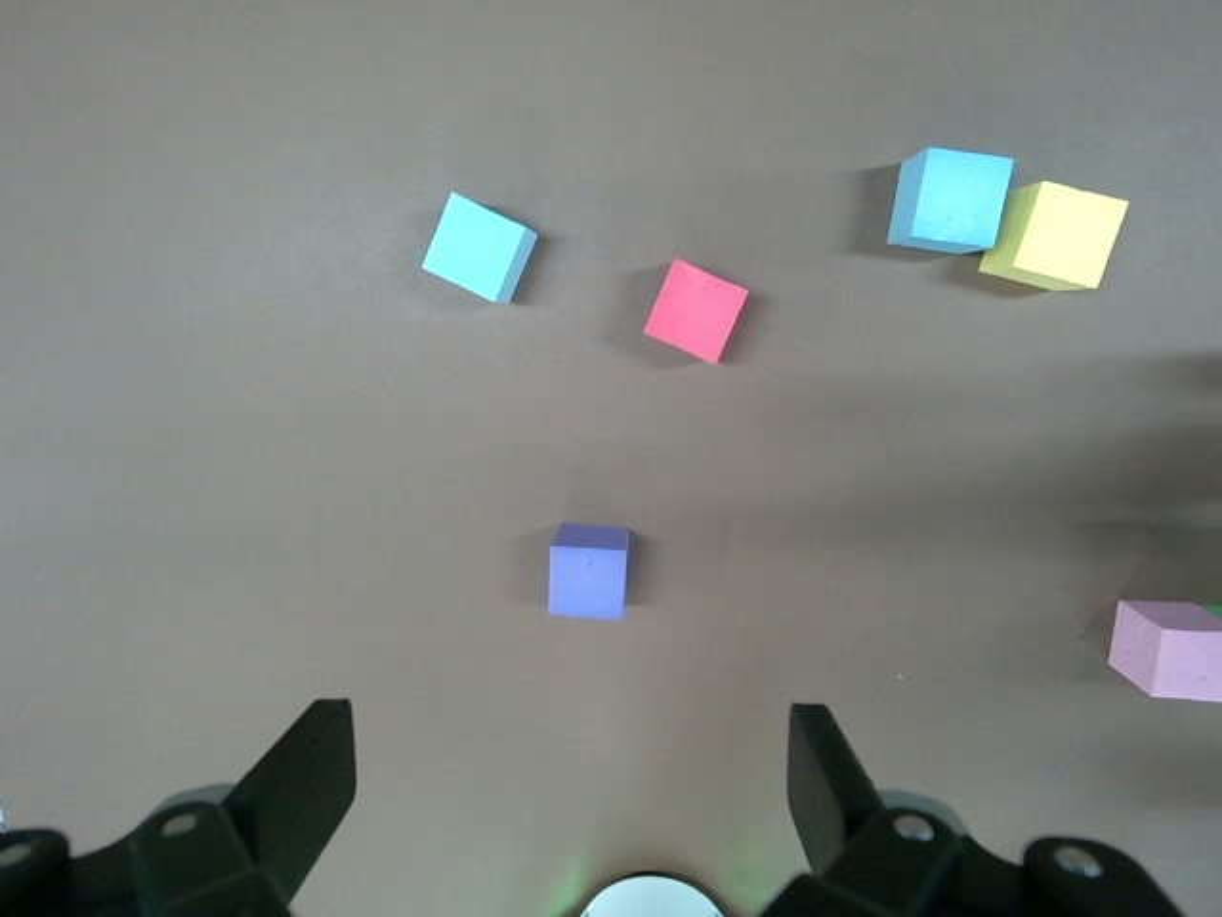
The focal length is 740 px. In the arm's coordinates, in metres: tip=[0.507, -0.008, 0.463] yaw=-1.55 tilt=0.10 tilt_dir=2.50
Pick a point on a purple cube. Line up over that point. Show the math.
Purple cube: at (587, 570)
Going straight down, the gripper lands at: (639, 447)
Offset right in the image ≈ -0.041 m
Offset up in the image ≈ -0.090 m
Image right, in the arm's axes = (cos(yaw), sin(yaw)) = (cos(-1.55), sin(-1.55)) = (0.021, -1.000)
Image up, in the arm's axes = (-sin(yaw), cos(yaw)) = (1.000, 0.021)
Move = offset right × image right + offset up × image up = -0.041 × (0.021, -1.000) + (-0.090) × (1.000, 0.021) = (-0.091, 0.039) m
Goal = tip + move = (0.507, -0.008) + (-0.091, 0.039) = (0.416, 0.031) m
Distance to move = √((-0.091)² + 0.039²) = 0.099 m
Lined up before moving (within 0.02 m)? 0.099 ≥ 0.02, so no
